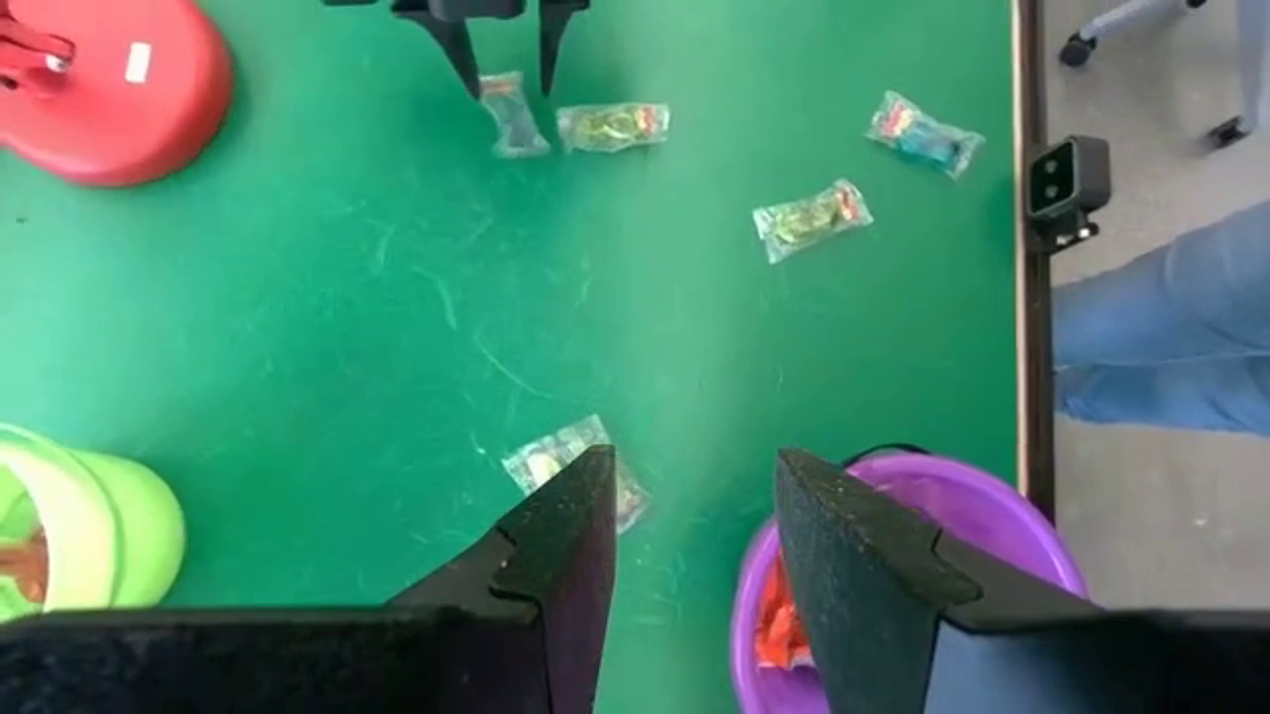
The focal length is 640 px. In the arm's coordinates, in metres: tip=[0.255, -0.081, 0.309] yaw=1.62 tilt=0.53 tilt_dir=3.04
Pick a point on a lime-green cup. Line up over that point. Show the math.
Lime-green cup: at (104, 506)
Going straight down, the gripper lands at: (618, 476)
Gap right in the image: about -0.259 m
Gap up in the image: about -0.014 m
Image right, in the arm's axes = (cos(yaw), sin(yaw)) = (cos(1.62), sin(1.62)) = (-0.049, 0.999)
Image up, in the arm's axes = (-sin(yaw), cos(yaw)) = (-0.999, -0.049)
Move = gap right * image right + gap up * image up = -0.259 * (-0.049, 0.999) + (-0.014) * (-0.999, -0.049) = (0.027, -0.258) m
New position = tip + move = (0.255, -0.081) + (0.027, -0.258) = (0.282, -0.339) m
Length of the move = sqrt(0.027^2 + (-0.258)^2) = 0.259 m
Lined up to begin with (within 0.02 m)? 0.259 >= 0.02, so no
